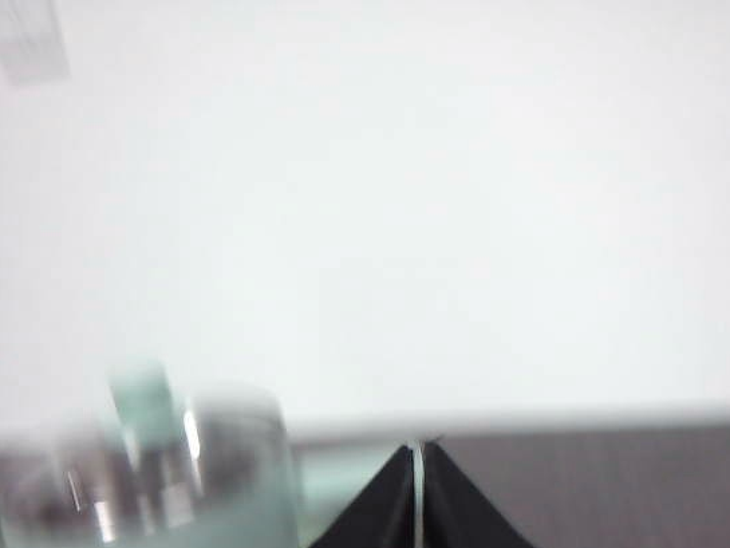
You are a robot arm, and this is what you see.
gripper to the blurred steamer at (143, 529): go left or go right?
left
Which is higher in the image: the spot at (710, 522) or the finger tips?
the finger tips
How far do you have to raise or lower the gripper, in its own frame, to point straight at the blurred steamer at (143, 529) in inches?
down 5.1
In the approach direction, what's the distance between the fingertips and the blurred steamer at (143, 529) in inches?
5.3
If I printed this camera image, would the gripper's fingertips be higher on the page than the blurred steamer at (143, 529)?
yes
